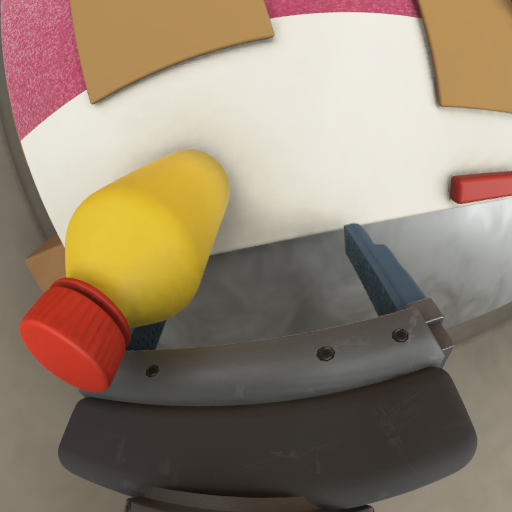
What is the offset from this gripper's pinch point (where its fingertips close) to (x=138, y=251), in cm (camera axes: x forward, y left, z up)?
(-9.5, 3.1, 0.2)

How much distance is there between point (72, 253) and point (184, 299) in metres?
0.037

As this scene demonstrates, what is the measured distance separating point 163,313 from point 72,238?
0.119 feet

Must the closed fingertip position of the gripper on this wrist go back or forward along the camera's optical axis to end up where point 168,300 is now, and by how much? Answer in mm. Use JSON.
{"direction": "back", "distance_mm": 85}

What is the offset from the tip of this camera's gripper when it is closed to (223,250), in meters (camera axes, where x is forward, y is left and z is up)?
(0.021, 0.023, 0.004)

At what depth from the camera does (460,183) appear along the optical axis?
128 mm

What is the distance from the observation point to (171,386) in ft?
0.196

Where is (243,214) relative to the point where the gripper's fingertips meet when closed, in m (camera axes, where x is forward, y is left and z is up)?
(0.006, 0.008, 0.027)

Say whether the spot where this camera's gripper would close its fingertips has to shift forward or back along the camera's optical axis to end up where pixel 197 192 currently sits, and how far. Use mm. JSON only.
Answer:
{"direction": "back", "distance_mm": 64}

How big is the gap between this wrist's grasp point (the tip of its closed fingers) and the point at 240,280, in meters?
0.054

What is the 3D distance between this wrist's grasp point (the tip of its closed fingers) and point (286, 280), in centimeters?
5.7

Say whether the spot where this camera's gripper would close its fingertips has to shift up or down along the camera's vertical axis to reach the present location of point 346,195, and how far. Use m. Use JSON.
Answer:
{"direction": "up", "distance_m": 0.040}

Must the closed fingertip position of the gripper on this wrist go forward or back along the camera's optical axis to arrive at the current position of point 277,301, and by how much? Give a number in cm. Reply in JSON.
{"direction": "forward", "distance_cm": 6.0}

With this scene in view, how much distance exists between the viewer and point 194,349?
7.0cm

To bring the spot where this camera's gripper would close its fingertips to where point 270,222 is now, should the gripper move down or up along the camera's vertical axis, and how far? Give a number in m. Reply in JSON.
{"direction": "up", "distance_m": 0.022}

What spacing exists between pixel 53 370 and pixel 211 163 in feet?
0.385

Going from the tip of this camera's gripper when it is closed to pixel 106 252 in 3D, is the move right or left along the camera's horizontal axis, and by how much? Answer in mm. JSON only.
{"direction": "left", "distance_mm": 38}

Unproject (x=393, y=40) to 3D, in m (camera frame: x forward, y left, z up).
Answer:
(0.095, -0.084, 0.132)

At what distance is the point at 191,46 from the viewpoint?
0.101 meters

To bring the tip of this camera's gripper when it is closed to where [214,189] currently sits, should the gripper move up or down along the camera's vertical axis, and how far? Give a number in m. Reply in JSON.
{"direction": "up", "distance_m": 0.031}
